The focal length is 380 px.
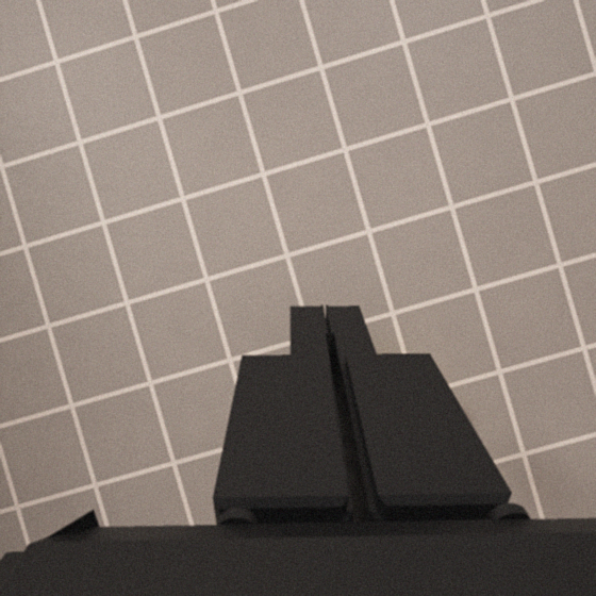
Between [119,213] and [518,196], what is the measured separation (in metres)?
0.232

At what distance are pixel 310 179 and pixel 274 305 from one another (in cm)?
7.7

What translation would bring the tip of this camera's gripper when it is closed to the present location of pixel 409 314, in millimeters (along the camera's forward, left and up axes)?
(97, -56, 3)

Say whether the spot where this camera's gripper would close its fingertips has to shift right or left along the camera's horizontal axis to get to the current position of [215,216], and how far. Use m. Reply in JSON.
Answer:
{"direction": "left", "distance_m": 0.056}

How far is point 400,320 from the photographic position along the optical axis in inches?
8.63

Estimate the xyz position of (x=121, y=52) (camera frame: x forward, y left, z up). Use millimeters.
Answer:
(222, 103, 144)

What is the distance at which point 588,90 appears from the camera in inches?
8.45

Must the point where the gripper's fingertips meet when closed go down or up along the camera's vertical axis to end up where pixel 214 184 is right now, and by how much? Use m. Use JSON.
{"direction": "up", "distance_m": 0.078}

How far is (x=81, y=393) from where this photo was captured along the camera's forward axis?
22.5 cm

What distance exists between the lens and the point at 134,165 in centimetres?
22.3

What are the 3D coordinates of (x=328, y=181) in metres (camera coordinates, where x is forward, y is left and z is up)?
(0.219, -0.018, 0.068)

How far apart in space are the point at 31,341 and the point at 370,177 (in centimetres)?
22.3

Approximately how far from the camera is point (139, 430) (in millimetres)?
224

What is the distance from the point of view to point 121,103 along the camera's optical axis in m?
0.222

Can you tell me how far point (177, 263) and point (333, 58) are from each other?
150mm

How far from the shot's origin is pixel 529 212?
8.52 inches

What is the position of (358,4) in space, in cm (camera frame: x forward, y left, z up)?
(21.8, -3.5, 16.9)

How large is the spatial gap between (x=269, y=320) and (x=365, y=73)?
0.153 metres

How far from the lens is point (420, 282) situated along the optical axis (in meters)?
0.219

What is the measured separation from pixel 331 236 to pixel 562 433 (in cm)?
17.4

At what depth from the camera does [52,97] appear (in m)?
0.224

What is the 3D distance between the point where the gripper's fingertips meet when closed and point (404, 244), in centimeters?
11.9
